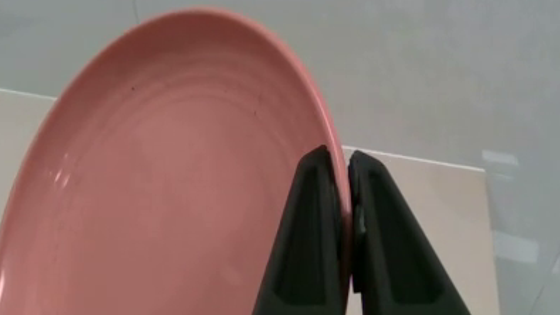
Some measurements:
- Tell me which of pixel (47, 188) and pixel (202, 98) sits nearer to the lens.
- Going with pixel (202, 98).
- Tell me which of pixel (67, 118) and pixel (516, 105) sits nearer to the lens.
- Going with pixel (67, 118).
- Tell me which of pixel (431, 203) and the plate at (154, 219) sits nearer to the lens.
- Going with the plate at (154, 219).
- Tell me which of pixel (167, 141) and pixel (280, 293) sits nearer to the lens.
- Going with pixel (280, 293).
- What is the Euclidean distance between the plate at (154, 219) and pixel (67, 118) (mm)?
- About 55 millimetres apart.
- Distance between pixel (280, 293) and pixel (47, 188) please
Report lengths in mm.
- Around 151 millimetres.
